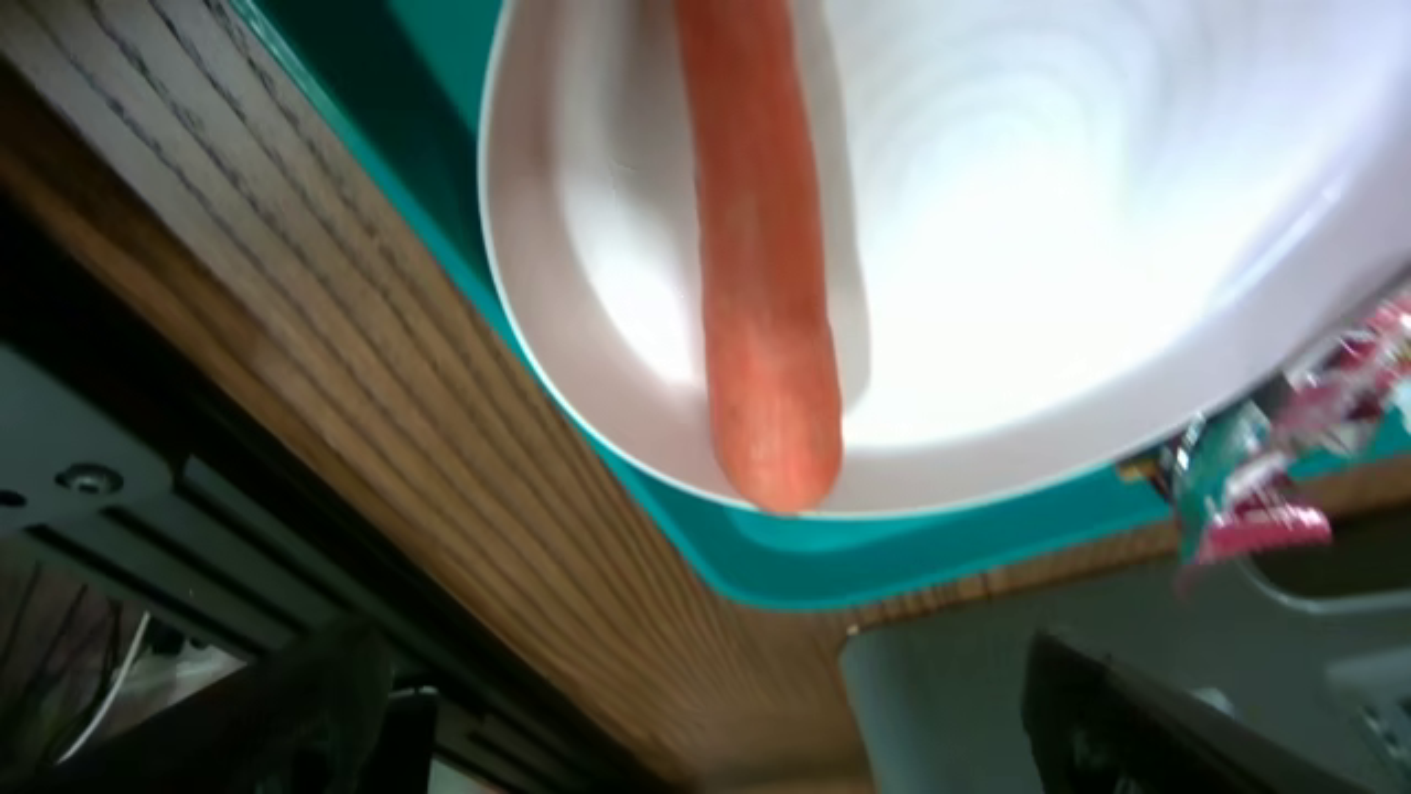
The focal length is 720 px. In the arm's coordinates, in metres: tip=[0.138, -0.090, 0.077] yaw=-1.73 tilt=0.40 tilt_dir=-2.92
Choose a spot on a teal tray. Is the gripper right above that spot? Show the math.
Teal tray: pixel (384, 58)
Spot straight below the gripper: (644, 269)
Error right in the picture: about -0.038 m
Error up in the picture: about 0.047 m
Picture right, in the arm's axes = (cos(yaw), sin(yaw)) = (cos(-1.73), sin(-1.73)) = (-0.159, -0.987)
Picture up, in the arm's axes = (-sin(yaw), cos(yaw)) = (0.987, -0.159)
Move = error right * picture right + error up * picture up = -0.038 * (-0.159, -0.987) + 0.047 * (0.987, -0.159) = (0.052, 0.030) m
New position = tip + move = (0.138, -0.090) + (0.052, 0.030) = (0.190, -0.060) m
Distance to move = sqrt(0.052^2 + 0.030^2) = 0.060 m
Lined up (within 0.02 m)? 0.060 >= 0.02, so no
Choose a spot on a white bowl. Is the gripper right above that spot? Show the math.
White bowl: pixel (1114, 168)
Spot straight below the gripper: (644, 269)
Error right in the picture: about 0.100 m
Error up in the picture: about 0.017 m
Picture right, in the arm's axes = (cos(yaw), sin(yaw)) = (cos(-1.73), sin(-1.73)) = (-0.159, -0.987)
Picture up, in the arm's axes = (-sin(yaw), cos(yaw)) = (0.987, -0.159)
Move = error right * picture right + error up * picture up = 0.100 * (-0.159, -0.987) + 0.017 * (0.987, -0.159) = (0.001, -0.101) m
New position = tip + move = (0.138, -0.090) + (0.001, -0.101) = (0.139, -0.191) m
Distance to move = sqrt(0.001^2 + (-0.101)^2) = 0.101 m
Lined up (within 0.02 m)? 0.101 >= 0.02, so no
